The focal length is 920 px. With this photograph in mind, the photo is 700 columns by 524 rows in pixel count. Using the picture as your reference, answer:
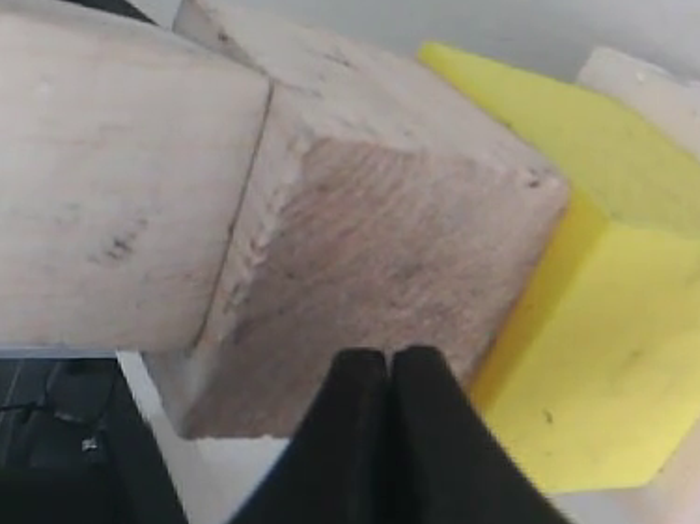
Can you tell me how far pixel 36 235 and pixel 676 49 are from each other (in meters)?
0.239

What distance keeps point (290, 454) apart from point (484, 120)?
0.248 feet

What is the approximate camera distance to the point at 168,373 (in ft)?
0.432

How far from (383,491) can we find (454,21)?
0.316 m

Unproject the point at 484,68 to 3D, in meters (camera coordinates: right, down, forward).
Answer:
(0.026, -0.038, 0.175)

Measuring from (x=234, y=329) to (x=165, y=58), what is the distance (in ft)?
0.121

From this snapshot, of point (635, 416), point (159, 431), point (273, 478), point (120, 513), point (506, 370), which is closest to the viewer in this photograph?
point (273, 478)

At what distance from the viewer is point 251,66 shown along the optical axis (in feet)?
0.401

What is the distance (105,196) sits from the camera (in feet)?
0.364

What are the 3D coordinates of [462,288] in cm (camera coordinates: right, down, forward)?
(1.7, 0.4, 13.9)

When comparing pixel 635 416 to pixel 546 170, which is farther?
pixel 635 416

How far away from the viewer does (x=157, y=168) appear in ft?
0.370

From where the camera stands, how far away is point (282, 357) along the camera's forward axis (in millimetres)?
131

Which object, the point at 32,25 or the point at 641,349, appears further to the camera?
the point at 641,349

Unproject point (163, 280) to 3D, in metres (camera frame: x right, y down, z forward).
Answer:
(-0.024, 0.002, 0.120)

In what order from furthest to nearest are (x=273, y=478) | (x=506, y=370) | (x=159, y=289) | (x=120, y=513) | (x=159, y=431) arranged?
(x=159, y=431) > (x=120, y=513) > (x=506, y=370) > (x=159, y=289) > (x=273, y=478)

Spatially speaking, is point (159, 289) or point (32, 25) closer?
point (32, 25)

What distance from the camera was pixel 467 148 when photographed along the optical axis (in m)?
0.131

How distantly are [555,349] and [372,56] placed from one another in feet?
0.187

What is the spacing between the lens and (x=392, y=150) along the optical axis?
0.119 meters

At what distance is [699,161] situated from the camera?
18.7 cm

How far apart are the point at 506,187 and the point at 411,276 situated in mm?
19

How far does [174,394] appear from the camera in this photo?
0.131 m
